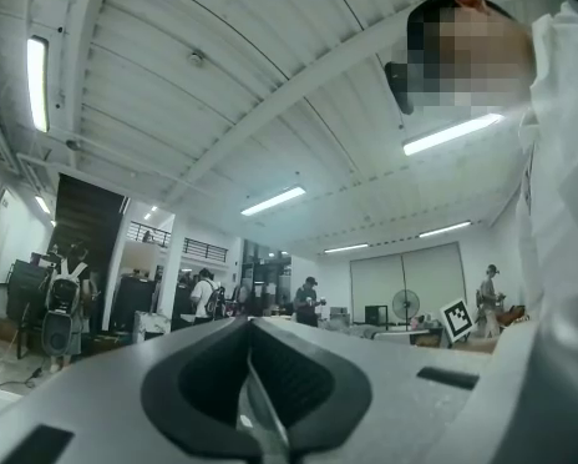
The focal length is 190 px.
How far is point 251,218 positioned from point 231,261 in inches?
64.12

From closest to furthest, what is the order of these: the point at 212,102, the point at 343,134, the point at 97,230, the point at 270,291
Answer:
1. the point at 212,102
2. the point at 343,134
3. the point at 97,230
4. the point at 270,291

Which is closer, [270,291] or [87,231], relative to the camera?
[87,231]

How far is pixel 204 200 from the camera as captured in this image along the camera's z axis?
3.219 m

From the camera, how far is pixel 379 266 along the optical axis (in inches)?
235.45

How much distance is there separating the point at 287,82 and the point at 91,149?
2744 millimetres

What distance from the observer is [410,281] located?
542.4 cm

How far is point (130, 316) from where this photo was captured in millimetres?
2189

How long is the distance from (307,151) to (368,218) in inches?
102.30

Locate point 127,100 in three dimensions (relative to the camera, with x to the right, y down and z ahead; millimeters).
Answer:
(-1538, -1345, 1193)

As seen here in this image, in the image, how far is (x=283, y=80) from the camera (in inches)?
53.89

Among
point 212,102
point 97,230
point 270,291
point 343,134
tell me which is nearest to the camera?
point 212,102

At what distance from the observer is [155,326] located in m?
2.014

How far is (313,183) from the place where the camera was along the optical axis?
2.908 meters

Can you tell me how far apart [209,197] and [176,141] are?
4.539ft

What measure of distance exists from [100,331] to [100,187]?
246.0 centimetres

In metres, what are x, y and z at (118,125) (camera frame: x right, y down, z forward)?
(-1.890, -1.257, 1.420)

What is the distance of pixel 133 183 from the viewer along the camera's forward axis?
8.138 ft

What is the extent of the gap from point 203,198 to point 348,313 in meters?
5.426

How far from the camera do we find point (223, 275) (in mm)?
4764

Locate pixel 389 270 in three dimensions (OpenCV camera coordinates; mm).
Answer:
(3212, 1194, 5816)

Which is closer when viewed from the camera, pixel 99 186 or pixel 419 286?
pixel 99 186

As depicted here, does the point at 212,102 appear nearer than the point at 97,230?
Yes
